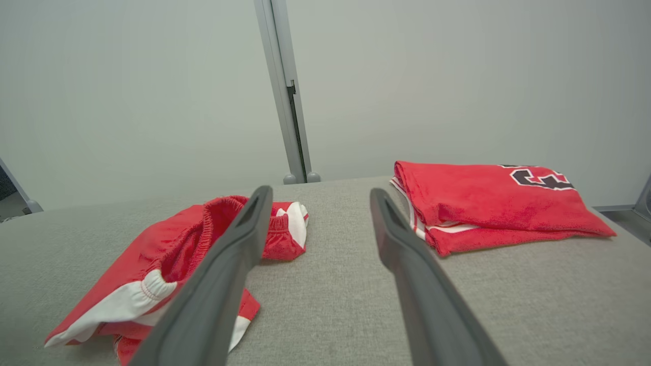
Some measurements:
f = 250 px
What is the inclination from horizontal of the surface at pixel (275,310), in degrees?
0°
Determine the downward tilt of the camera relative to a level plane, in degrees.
30°
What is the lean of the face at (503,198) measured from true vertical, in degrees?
85°
